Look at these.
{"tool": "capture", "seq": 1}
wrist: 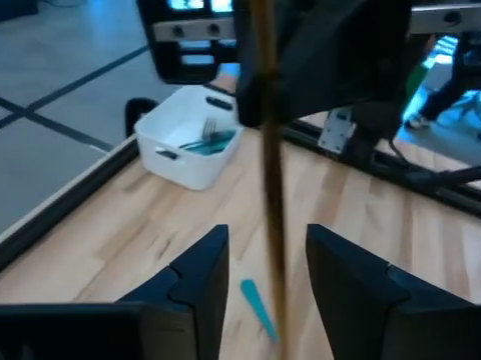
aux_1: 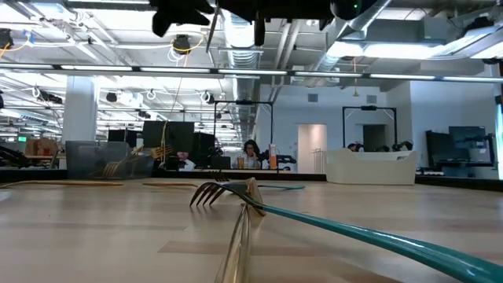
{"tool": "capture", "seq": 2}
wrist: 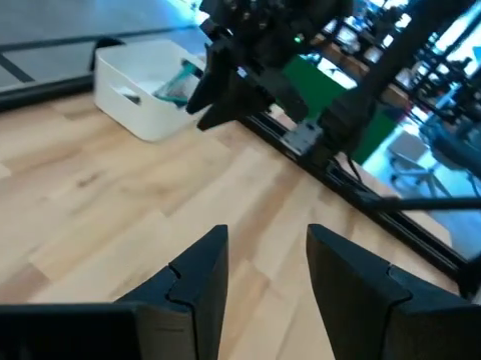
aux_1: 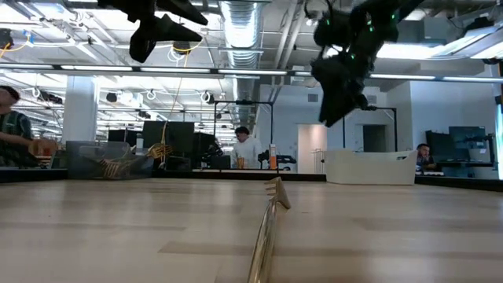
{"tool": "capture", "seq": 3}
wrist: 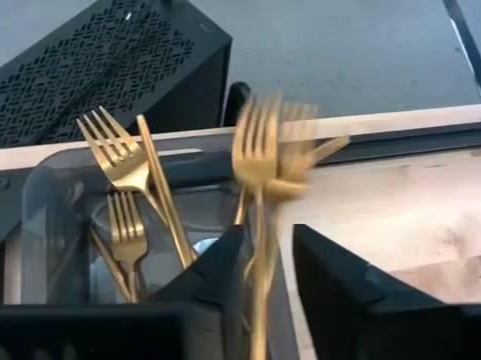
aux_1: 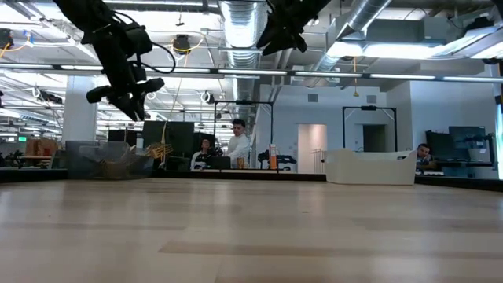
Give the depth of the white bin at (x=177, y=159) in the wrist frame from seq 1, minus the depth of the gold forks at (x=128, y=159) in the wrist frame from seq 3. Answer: 34.6 centimeters.
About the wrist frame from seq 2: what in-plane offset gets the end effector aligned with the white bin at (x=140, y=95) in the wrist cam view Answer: Left: 14.9 centimeters, then up: 1.6 centimeters.
